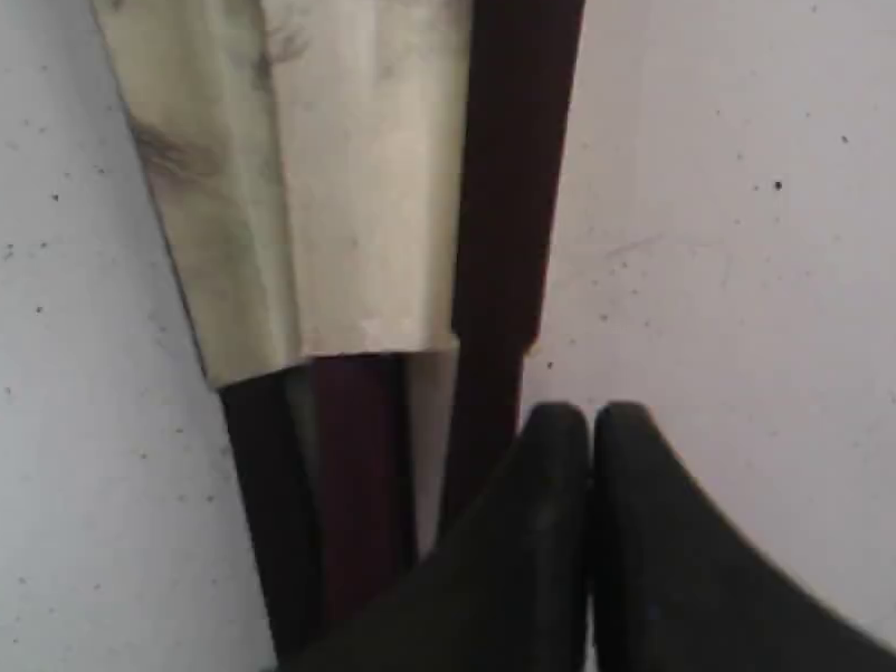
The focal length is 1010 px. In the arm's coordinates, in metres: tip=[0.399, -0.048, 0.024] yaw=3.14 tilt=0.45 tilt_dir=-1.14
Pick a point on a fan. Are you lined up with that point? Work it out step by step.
Fan: at (330, 168)
Spot straight below the gripper: (630, 440)
Offset right in the picture ≈ -0.040 m
Offset up in the picture ≈ 0.040 m
Picture right, in the arm's axes = (cos(yaw), sin(yaw)) = (cos(3.14), sin(3.14)) = (-1.000, 0.002)
Picture up, in the arm's axes = (-sin(yaw), cos(yaw)) = (-0.002, -1.000)
Move = offset right × picture right + offset up × picture up = -0.040 × (-1.000, 0.002) + 0.040 × (-0.002, -1.000) = (0.040, -0.040) m
Target = tip + move = (0.399, -0.048) + (0.040, -0.040) = (0.439, -0.088) m
Length of the move = √(0.040² + (-0.040)²) = 0.057 m
Lined up (within 0.02 m)? 0.057 ≥ 0.02, so no
